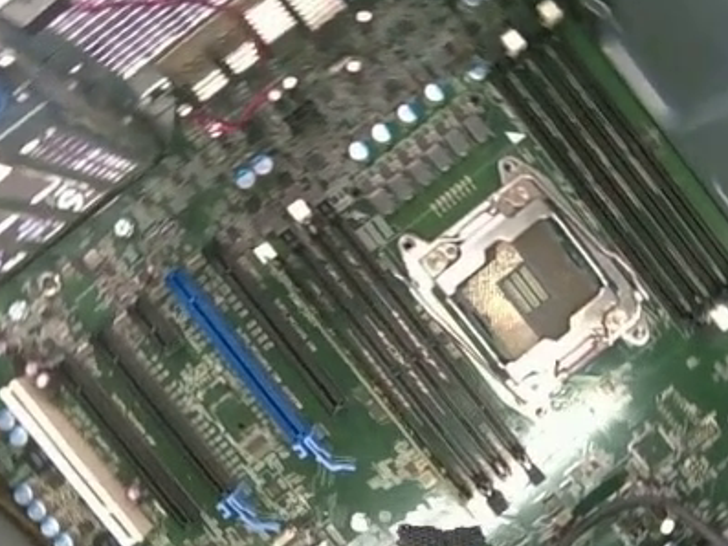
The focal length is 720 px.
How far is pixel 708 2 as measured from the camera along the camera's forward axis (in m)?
0.228

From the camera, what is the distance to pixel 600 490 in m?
0.314

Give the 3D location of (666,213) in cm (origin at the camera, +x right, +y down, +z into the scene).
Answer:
(13.3, -2.6, 31.0)

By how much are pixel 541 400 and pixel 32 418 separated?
21.7 cm

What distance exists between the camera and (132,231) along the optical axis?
32.0 cm

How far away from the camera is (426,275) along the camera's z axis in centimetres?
31.5

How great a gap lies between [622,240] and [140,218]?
0.691 ft

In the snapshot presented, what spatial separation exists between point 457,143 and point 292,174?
0.073 metres

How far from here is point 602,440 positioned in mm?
314

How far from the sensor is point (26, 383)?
1.024 feet

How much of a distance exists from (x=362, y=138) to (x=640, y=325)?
0.148 metres

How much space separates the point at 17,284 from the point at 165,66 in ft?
0.386

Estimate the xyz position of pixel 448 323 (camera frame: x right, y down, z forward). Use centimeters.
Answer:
(3.7, 2.2, 31.5)

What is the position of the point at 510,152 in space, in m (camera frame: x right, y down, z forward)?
(0.065, -0.053, 0.315)

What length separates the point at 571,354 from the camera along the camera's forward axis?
0.311 m

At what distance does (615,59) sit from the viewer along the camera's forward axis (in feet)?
1.022

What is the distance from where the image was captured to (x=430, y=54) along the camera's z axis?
31.6 cm

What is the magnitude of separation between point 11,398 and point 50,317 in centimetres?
3.7

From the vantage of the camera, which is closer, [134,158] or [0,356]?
[134,158]
